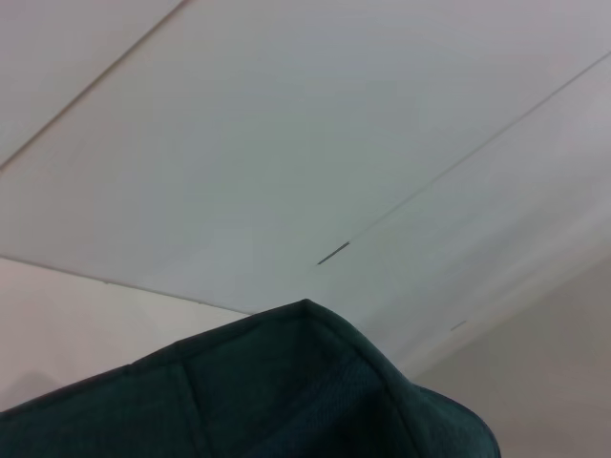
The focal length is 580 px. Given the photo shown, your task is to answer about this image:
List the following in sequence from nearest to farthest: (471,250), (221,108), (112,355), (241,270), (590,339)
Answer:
(221,108), (112,355), (241,270), (471,250), (590,339)

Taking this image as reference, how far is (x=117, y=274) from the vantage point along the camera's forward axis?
47.4cm

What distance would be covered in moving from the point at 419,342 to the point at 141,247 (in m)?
0.922

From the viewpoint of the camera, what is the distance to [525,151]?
0.664 metres

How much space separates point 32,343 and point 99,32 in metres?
0.202

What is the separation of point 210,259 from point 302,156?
13.6 centimetres

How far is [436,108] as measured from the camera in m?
0.496

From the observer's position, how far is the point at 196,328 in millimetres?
560

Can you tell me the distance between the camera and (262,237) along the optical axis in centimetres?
53.5

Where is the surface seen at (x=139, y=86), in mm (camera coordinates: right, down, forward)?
(-88, -81, 325)

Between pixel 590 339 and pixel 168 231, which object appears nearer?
pixel 168 231

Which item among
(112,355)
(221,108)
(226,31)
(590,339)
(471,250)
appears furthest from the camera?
(590,339)

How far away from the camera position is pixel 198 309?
582 millimetres

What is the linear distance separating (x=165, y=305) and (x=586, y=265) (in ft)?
4.210

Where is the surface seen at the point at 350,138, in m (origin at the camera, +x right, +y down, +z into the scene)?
(0.042, -0.075, 0.470)

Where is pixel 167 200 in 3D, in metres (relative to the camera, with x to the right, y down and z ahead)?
(-0.096, -0.022, 0.423)

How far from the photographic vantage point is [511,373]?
1585 millimetres

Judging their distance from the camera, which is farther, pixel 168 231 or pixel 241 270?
pixel 241 270

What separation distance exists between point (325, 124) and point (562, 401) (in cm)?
138.3

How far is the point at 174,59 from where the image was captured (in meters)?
0.321

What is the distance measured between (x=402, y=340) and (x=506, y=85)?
0.736 m

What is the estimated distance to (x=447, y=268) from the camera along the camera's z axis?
0.902 metres

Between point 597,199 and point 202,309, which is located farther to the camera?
point 597,199
